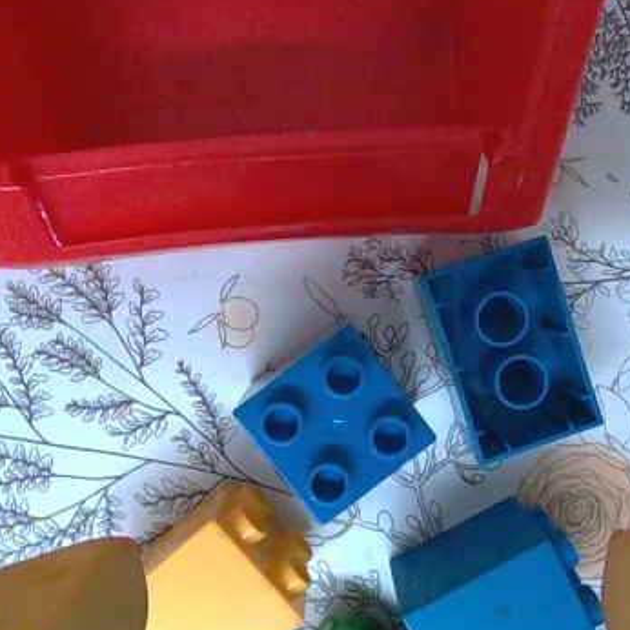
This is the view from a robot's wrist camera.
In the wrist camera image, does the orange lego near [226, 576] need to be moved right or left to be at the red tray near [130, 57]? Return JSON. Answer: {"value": "left"}
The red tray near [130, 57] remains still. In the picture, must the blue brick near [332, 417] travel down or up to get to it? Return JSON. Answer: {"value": "up"}
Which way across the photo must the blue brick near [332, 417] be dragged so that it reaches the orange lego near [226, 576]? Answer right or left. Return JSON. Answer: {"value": "left"}
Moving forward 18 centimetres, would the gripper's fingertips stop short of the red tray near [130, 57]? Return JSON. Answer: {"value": false}
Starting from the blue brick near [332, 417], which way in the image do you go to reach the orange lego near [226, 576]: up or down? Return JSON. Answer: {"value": "down"}
